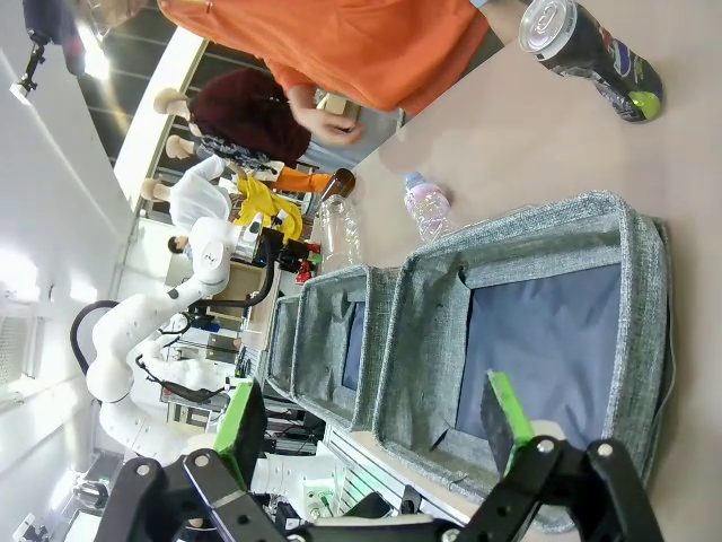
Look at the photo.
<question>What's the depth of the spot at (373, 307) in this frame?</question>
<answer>Approx. 19.6 inches.</answer>
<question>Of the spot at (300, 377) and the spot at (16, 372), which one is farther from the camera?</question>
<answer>The spot at (16, 372).</answer>
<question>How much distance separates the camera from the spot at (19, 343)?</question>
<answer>Approx. 91.1 inches.</answer>
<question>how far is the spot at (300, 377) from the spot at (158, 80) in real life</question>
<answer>Approx. 245.4 inches.</answer>
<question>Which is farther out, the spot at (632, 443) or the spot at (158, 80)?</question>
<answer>The spot at (158, 80).</answer>
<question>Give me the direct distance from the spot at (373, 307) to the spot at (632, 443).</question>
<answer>Approx. 13.5 inches.</answer>
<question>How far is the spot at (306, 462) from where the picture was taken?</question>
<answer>Approx. 38.9 inches.</answer>
